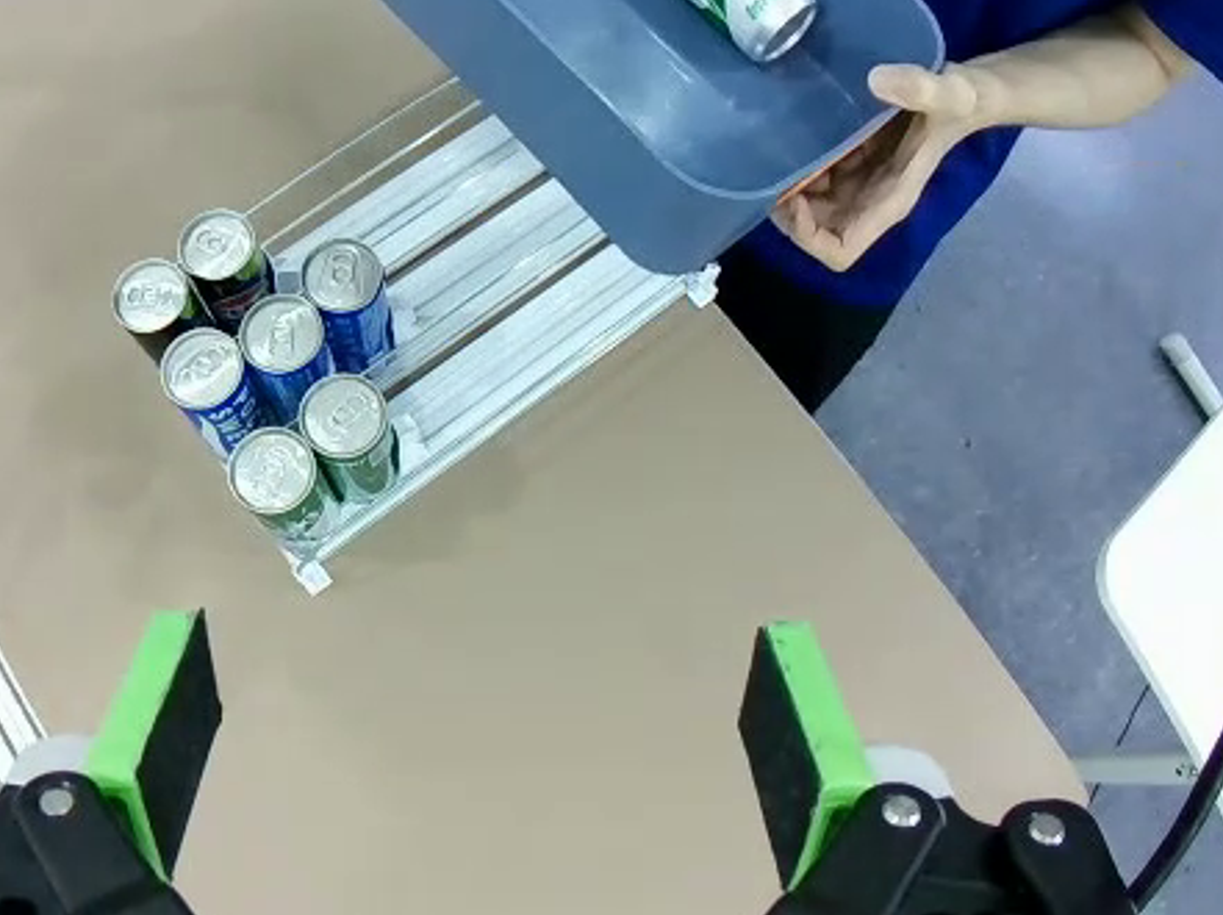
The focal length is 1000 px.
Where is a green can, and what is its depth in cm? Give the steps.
Position in the image: (345, 422)
Edge pixels: (317, 454), (389, 418)
Size in the image = sqrt((389 - 317)**2 + (454 - 418)**2) = 80 px
Actual size ~ 4.7 cm
Distance = focal length * actual size / size in the image = 1000 * 4.7 / 80 = 58.8 cm
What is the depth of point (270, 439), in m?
0.57
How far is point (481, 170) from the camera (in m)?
0.79
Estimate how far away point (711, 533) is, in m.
0.69
